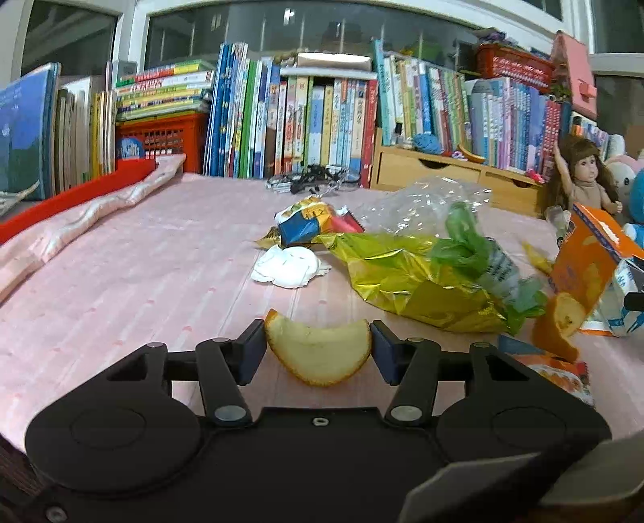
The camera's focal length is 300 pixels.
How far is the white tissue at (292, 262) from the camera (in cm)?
24.3
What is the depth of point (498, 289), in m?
0.180
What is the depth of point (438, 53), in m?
0.713
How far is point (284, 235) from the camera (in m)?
0.261
